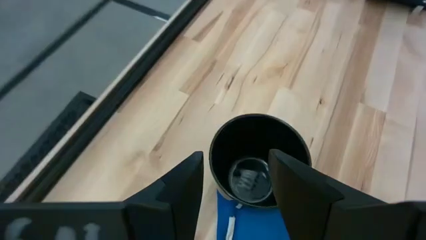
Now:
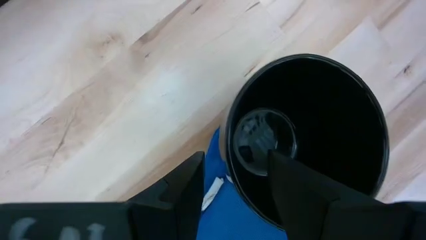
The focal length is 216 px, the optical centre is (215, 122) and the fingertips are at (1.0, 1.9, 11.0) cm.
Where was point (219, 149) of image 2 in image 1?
[223, 196]
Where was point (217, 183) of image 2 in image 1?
[232, 221]
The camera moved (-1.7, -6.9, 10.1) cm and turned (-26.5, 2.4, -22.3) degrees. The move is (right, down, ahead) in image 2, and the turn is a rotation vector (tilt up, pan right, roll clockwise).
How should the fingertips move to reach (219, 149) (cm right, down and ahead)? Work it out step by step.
In image 1: (223, 196)
Lens distortion: small
Without the rotation = (223, 196) rotated by (26.5, -2.4, 22.3) degrees = (205, 92)
Parallax in y = 92 - 149 = -57 px
Pixels from centre = 92 - 122 = -30 px
Depth = (focal length · move down - pixels from centre · move ahead) / parallax = (216 · (-6.9) - (-30) · 10.1) / (-57) = (-1490.4 - (-303)) / (-57) = -1187.4 / (-57) = 20.8 cm
Right of the camera = (x - centre x) · depth / focal length = (219 - 215) · 20.8 / 216 = 0.4 cm
Down from the camera = (y - centre y) · depth / focal length = (149 - 122) · 20.8 / 216 = 2.6 cm
From the fingertips = (right, down, depth) - fingertips = (0.4, 2.6, 20.8) - (1.0, 1.9, 11.0) = (-0.6, 0.7, 9.8) cm
Between the fingers? no
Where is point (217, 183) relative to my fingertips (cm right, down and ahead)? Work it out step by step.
In image 1: (232, 221)
Lens distortion: small
Without the rotation = (232, 221) rotated by (26.5, -2.4, 22.3) degrees = (205, 115)
Parallax in y = 115 - 183 = -68 px
Pixels from centre = 115 - 122 = -7 px
Depth = (focal length · move down - pixels from centre · move ahead) / parallax = (216 · (-6.9) - (-7) · 10.1) / (-68) = (-1490.4 - (-70.7)) / (-68) = -1419.7 / (-68) = 20.9 cm
Right of the camera = (x - centre x) · depth / focal length = (217 - 215) · 20.9 / 216 = 0.2 cm
Down from the camera = (y - centre y) · depth / focal length = (183 - 122) · 20.9 / 216 = 5.9 cm
From the fingertips = (right, down, depth) - fingertips = (0.2, 5.9, 20.9) - (1.0, 1.9, 11.0) = (-0.8, 4.0, 9.9) cm
Between the fingers? no
